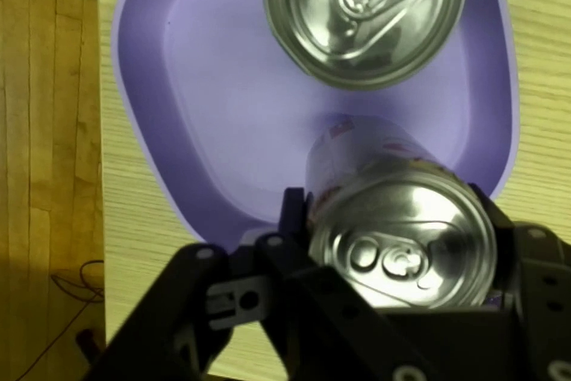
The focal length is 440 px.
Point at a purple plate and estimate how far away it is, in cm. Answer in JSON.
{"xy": [230, 112], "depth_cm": 24.3}
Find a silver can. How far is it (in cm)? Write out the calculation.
Location: (399, 219)
Edges: (310, 212), (485, 212)
Span in pixels = 485 − 310 = 175 px
Actual span ≈ 5.2 cm
Distance = focal length × actual span / span in pixels = 440 × 5.2 / 175 = 13.1 cm
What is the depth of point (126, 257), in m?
0.29
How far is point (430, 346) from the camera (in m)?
0.09
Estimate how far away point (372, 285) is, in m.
0.14
